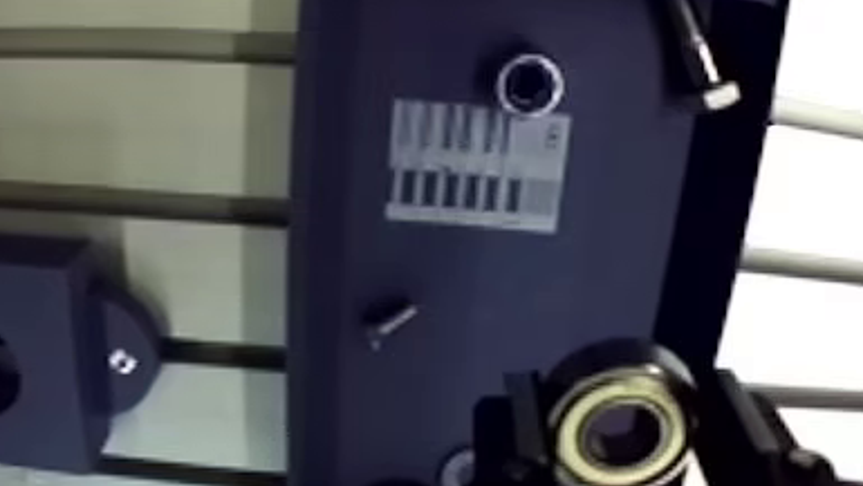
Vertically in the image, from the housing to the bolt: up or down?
Up
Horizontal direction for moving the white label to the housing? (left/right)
Left
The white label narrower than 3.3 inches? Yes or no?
Yes
